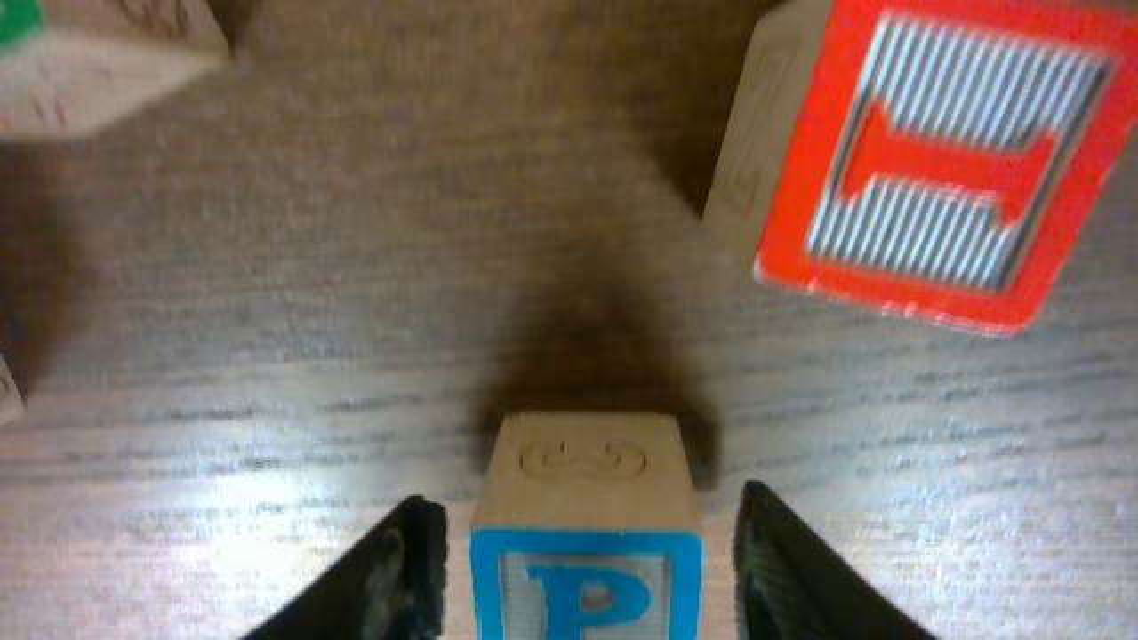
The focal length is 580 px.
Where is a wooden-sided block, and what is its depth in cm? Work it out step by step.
Position in the image: (587, 544)
Opposite edges: (473, 526), (696, 526)
Span in the image = 696 − 473 = 223 px
True span ≈ 2.8 cm
Depth = focal length × true span ÷ span in the image = 580 × 2.8 ÷ 223 = 7.3 cm
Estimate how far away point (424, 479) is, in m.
0.108
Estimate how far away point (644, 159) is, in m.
0.086
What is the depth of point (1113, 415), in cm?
9.6
